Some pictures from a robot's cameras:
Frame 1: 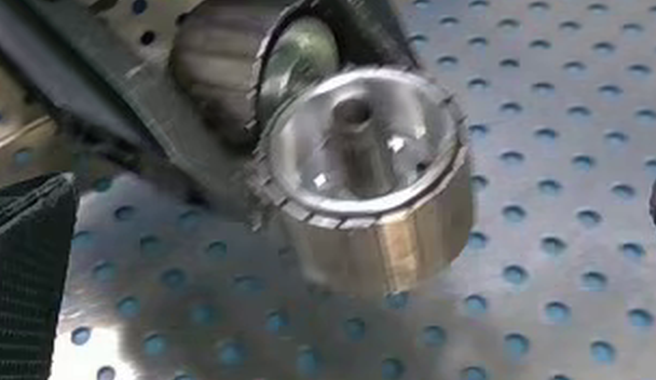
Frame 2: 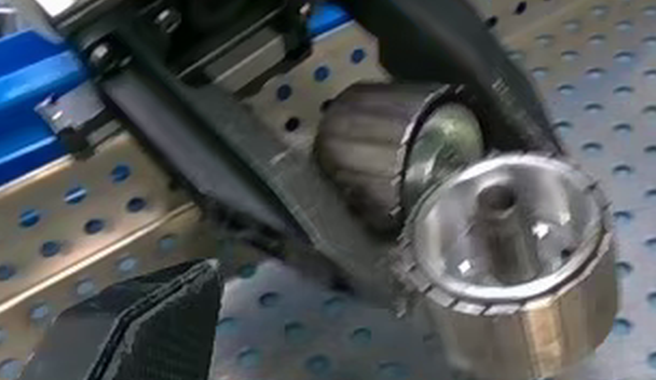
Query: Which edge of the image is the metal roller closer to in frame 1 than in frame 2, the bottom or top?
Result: Top.
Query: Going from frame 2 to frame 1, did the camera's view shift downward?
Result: Yes.
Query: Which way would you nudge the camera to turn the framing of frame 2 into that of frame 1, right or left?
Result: Right.
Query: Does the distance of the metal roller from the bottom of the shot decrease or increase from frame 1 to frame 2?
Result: Decrease.
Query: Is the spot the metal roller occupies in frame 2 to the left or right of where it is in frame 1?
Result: Right.
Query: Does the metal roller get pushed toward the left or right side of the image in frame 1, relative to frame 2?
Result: Left.
